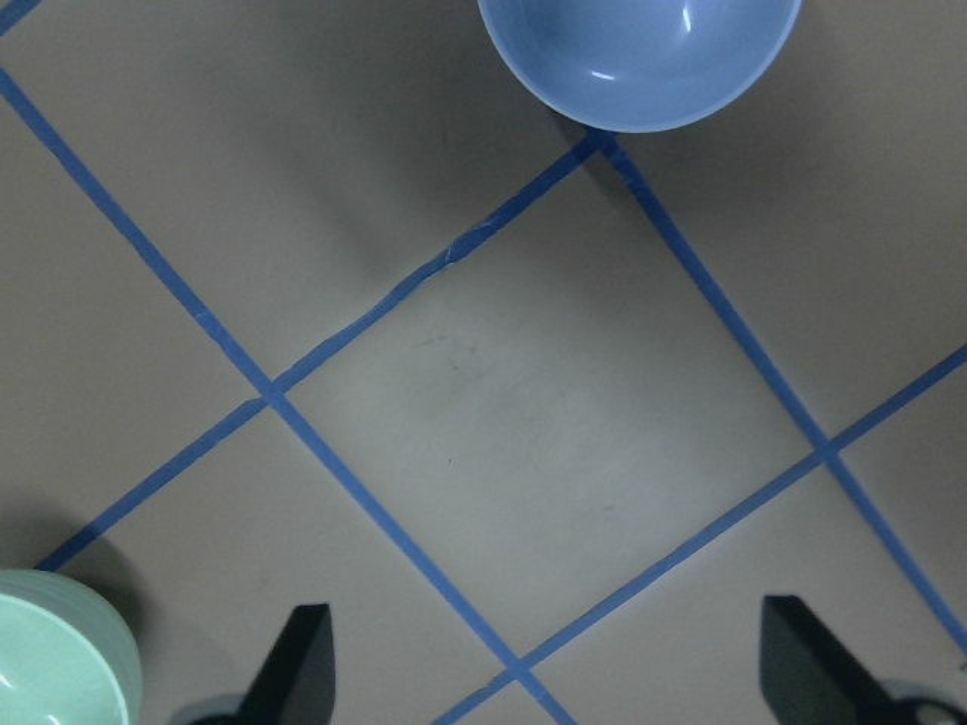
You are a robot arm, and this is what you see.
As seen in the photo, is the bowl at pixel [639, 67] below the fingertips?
No.
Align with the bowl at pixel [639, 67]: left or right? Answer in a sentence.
The bowl at pixel [639, 67] lies to the gripper's right.
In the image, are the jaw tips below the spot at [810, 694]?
No.
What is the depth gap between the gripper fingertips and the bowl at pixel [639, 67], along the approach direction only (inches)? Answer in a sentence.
The fingertips would come level with the bowl at pixel [639, 67] after a forward move of 9.2 inches.
